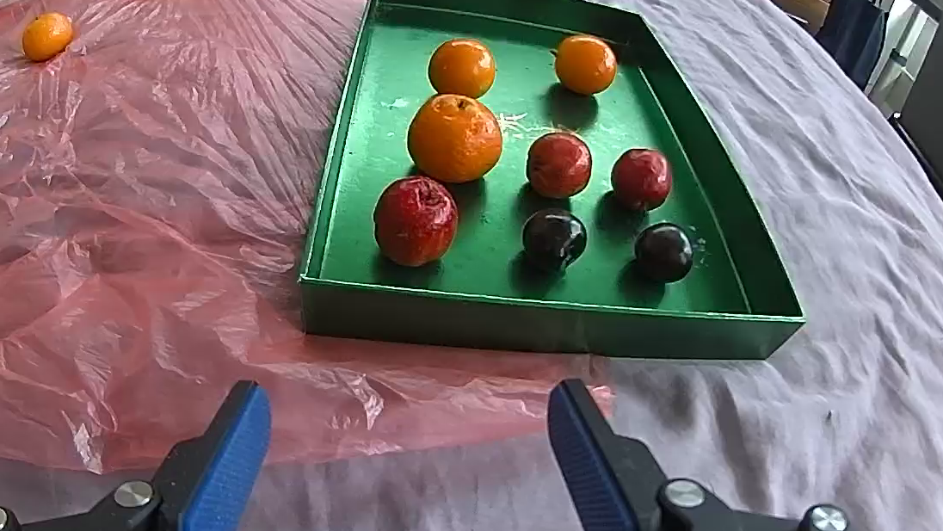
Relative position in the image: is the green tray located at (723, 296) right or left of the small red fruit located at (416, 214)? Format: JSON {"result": "right"}
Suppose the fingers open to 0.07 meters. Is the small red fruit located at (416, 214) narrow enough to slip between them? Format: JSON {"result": true}
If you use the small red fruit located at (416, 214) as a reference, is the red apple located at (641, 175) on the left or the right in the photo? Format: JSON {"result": "right"}
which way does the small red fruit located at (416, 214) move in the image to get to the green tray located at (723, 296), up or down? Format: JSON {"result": "down"}
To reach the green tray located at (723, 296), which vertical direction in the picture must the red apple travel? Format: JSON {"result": "down"}
